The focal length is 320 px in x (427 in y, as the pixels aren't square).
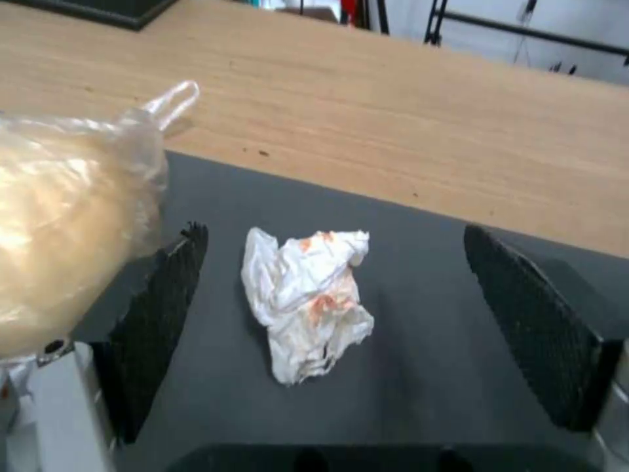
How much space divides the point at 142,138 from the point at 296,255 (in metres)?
0.088

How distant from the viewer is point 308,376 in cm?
14.2

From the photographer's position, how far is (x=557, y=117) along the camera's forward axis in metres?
0.336

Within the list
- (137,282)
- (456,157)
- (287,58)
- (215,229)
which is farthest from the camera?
(287,58)

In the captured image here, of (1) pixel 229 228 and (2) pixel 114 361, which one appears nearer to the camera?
(2) pixel 114 361

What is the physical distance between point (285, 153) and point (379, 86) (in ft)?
0.451

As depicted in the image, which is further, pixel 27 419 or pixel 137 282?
pixel 137 282

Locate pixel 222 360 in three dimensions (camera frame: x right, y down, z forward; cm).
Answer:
(-4.1, 4.2, 14.1)

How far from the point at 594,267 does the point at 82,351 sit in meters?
0.273

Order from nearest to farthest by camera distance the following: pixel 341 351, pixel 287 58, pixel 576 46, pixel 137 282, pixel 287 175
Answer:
pixel 137 282 < pixel 341 351 < pixel 287 175 < pixel 287 58 < pixel 576 46

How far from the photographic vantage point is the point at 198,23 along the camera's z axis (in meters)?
0.357

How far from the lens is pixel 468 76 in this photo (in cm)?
36.7

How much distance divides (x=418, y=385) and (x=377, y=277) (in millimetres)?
49

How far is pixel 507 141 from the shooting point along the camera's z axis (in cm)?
29.1

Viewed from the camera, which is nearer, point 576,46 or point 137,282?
point 137,282

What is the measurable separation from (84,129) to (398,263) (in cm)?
16.2

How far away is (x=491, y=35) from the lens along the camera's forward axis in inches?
96.78

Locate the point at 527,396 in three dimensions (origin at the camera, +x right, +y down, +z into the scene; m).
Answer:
(0.100, 0.058, 0.149)

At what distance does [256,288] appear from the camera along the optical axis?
139 mm

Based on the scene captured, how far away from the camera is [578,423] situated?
0.077 metres

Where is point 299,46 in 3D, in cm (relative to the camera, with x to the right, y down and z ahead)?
(-1.8, -15.5, 35.2)

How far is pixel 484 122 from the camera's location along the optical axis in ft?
1.001

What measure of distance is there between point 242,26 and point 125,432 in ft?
1.197
